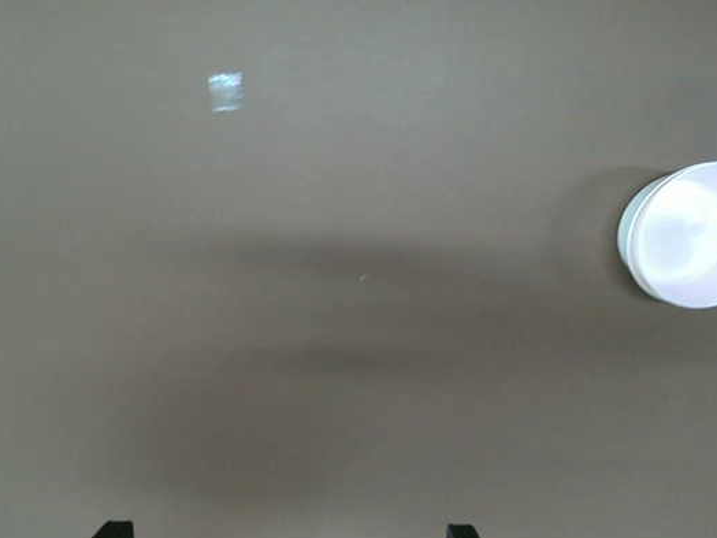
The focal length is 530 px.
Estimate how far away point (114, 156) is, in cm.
49.2
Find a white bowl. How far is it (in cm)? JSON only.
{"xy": [687, 238], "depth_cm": 47.6}
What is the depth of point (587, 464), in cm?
57.5
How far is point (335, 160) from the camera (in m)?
0.48
